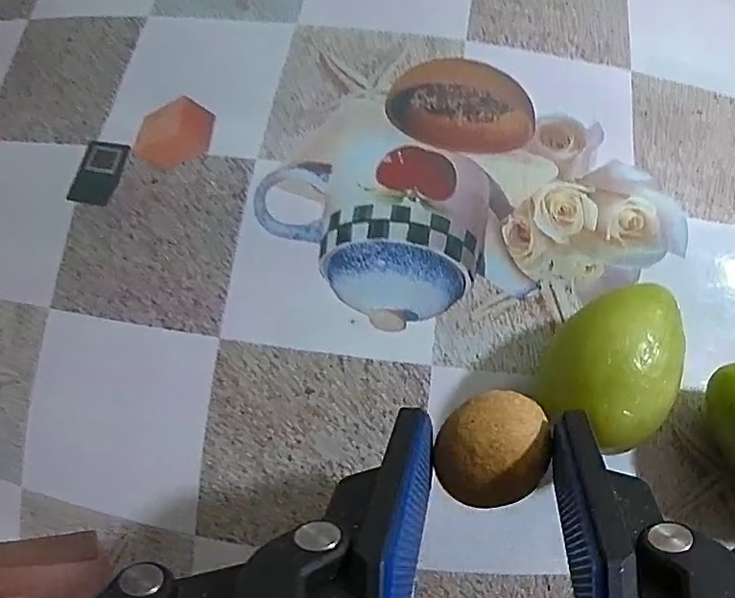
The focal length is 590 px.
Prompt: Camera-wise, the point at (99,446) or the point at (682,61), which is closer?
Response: point at (99,446)

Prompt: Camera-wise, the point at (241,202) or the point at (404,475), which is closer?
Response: point at (404,475)

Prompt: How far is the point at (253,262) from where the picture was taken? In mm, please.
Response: 188

